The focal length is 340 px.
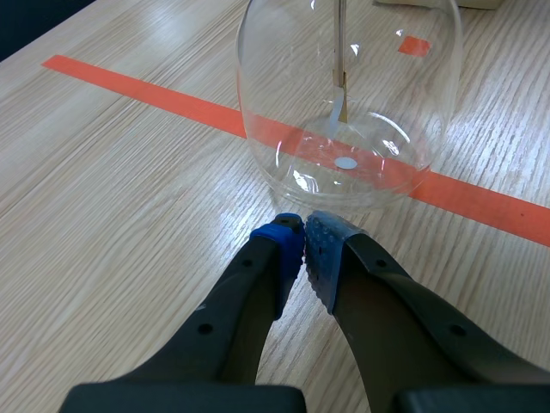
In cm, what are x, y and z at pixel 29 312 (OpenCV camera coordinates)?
(-12.7, 5.1, 17.1)

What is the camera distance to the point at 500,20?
0.235 metres

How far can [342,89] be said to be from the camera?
0.513 feet

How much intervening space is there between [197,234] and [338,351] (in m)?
0.092

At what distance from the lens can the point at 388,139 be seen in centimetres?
19.1

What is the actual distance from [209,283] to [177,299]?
0.055 ft

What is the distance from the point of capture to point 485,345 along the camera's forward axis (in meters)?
0.063

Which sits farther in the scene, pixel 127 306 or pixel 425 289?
pixel 127 306

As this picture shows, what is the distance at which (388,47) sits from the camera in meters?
0.242

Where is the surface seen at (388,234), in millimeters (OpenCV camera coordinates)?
(52, 10, 158)

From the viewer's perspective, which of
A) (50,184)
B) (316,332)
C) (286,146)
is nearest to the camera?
(316,332)

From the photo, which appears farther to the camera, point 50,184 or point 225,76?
point 225,76

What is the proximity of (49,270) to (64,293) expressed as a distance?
21mm

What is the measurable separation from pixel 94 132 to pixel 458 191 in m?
0.245

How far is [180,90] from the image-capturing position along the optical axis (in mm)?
260

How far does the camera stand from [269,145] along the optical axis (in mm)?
208

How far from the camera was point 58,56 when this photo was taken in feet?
1.105

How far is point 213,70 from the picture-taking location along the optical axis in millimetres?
268

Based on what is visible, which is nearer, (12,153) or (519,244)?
(519,244)

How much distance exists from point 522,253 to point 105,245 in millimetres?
205

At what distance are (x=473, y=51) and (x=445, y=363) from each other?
0.232 m

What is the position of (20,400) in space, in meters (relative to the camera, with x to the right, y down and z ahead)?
(-0.112, 0.082, 0.146)

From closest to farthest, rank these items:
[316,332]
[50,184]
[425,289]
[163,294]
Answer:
[425,289] → [316,332] → [163,294] → [50,184]
